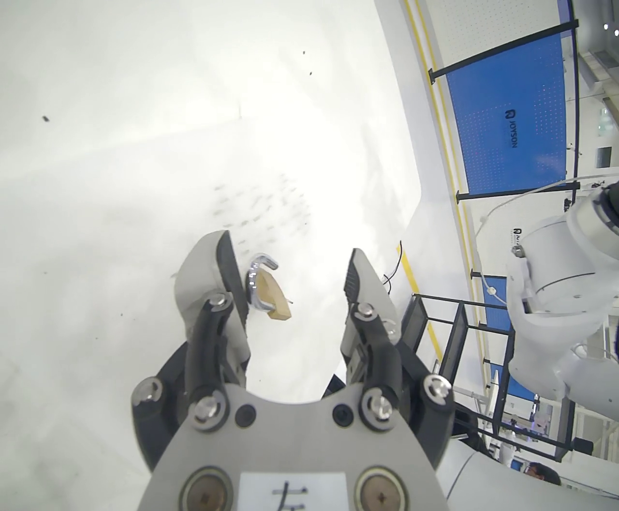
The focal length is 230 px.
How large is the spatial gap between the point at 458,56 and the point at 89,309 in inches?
128.87

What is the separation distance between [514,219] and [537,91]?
5.204 feet

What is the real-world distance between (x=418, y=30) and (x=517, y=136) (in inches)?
59.04

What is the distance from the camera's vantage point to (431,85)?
235.6cm

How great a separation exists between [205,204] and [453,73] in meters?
3.214

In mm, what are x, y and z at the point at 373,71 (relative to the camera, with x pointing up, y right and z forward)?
(267, 104, 324)

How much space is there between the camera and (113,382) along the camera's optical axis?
0.140m

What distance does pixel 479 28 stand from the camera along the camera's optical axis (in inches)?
73.00

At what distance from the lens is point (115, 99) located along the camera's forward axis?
0.432 feet

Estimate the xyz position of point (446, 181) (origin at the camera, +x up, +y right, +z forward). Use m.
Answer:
(0.913, 1.772, 2.776)

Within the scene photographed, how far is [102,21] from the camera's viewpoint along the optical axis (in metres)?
0.121

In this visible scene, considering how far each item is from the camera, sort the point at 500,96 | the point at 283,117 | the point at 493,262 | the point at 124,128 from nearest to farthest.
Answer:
the point at 124,128 < the point at 283,117 < the point at 500,96 < the point at 493,262

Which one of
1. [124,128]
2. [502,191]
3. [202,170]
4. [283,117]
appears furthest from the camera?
[502,191]

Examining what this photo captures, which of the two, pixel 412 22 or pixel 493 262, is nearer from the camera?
pixel 412 22

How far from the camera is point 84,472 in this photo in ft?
0.425

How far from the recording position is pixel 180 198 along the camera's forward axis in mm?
162

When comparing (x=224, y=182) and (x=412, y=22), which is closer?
(x=224, y=182)

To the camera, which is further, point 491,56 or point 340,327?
point 491,56

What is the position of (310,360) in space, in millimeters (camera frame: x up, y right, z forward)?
(-123, 10, 270)

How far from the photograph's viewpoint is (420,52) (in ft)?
7.076

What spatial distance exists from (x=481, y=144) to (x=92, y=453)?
3534 millimetres

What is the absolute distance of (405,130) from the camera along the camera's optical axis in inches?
15.73

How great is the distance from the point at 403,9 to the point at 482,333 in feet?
16.224
